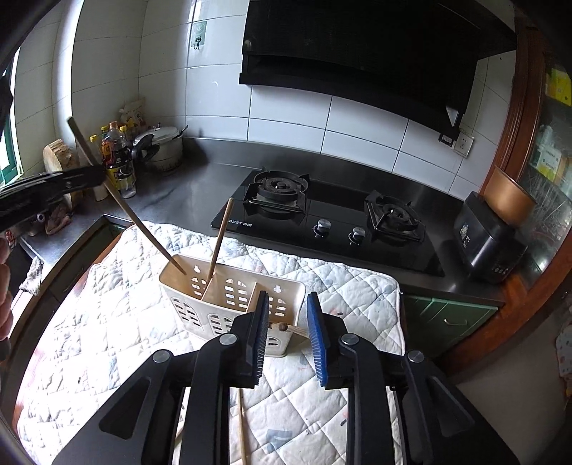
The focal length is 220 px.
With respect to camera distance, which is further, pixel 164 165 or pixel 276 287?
pixel 164 165

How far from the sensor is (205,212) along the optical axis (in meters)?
0.663

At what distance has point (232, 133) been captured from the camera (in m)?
0.890

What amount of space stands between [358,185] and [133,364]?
990 millimetres

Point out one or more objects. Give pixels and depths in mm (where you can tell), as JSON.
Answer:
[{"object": "white holder", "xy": [229, 304]}, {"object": "quilted cloth", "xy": [89, 339]}, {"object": "black stove", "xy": [329, 221], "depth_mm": 646}]

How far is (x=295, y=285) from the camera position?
293mm

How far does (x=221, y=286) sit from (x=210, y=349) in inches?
10.56

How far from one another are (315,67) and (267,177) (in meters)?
0.467

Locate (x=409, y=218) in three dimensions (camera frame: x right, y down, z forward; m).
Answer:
(0.448, -0.092, 0.704)

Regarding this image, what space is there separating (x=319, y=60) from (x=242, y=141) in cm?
48.6

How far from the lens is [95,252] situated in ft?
1.915

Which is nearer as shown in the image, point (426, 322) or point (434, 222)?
point (426, 322)

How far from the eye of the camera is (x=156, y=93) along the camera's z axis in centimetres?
77.4

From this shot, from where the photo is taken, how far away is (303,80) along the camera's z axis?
642 millimetres

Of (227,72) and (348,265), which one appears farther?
(227,72)

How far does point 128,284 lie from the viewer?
15.63 inches

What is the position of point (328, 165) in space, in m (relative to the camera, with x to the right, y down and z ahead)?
(0.184, -0.335, 0.889)

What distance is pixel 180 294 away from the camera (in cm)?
25.2
